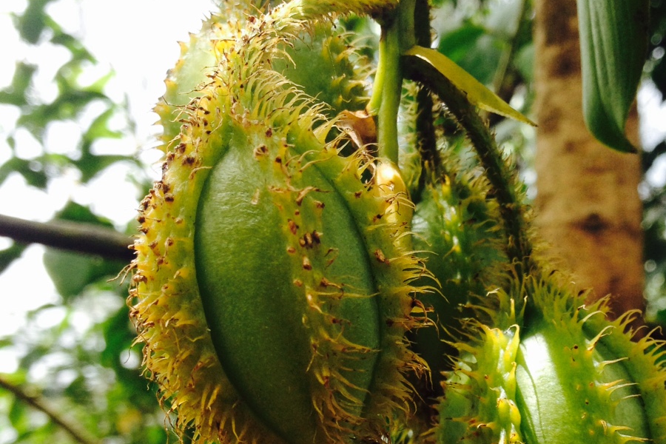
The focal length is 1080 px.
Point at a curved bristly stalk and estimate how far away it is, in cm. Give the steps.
Position in the image: (485, 154)
Endpoints: (419, 57), (535, 267)
Size in pixels = √((535 − 419)² + (267 − 57)²) = 240 px
Real size ≈ 3.9 cm
Distance = focal length × real size / size in pixels = 1080 × 3.9 / 240 = 17.6 cm
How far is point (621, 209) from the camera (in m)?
0.23
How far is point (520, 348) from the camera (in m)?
0.17
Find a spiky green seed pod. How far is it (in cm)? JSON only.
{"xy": [273, 280], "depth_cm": 13.9}
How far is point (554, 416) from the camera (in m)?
0.16
